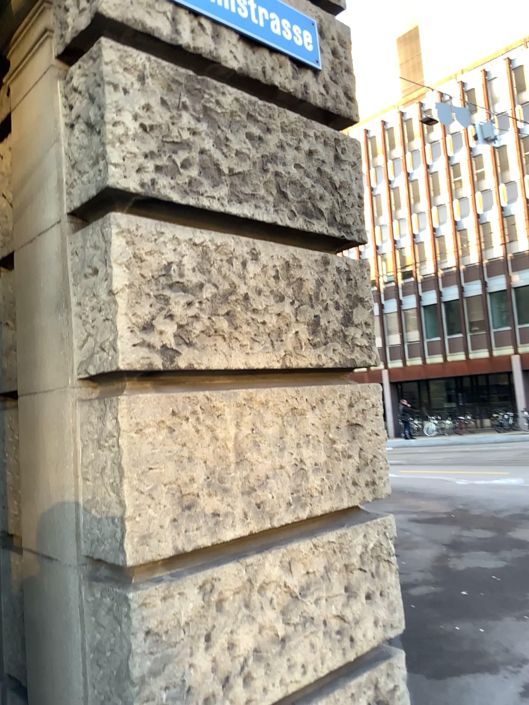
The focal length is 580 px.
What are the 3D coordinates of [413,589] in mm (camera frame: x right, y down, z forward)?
(1277, 2084, 4969)

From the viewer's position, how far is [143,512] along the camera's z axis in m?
1.56

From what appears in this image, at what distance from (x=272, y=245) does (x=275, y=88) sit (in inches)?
23.6

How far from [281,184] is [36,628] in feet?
5.57

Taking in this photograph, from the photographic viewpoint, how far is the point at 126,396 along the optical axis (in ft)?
5.33

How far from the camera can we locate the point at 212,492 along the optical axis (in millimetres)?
1718

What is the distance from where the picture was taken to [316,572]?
195 centimetres

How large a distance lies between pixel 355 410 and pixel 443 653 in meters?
2.48

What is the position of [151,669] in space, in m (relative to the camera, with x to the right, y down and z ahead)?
(-0.29, 0.84, 1.50)

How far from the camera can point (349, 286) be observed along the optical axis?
2271 mm

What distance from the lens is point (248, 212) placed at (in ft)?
6.40

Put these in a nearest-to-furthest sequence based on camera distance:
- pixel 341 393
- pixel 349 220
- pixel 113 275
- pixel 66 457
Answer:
pixel 113 275
pixel 66 457
pixel 341 393
pixel 349 220

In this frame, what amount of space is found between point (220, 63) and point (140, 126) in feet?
1.45

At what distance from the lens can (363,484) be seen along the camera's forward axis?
2.22m

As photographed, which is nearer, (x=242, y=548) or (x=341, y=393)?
(x=242, y=548)

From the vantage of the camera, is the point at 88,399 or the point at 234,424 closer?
the point at 88,399

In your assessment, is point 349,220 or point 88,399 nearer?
point 88,399

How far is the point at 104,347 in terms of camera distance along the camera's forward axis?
63.2 inches

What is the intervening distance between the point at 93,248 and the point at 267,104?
88 cm

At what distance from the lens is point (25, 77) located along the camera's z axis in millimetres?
2039

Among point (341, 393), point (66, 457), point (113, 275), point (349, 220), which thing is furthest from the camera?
point (349, 220)

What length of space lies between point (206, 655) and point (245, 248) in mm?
1229

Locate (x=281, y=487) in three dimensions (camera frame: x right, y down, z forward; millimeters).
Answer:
(57, 464, 1898)
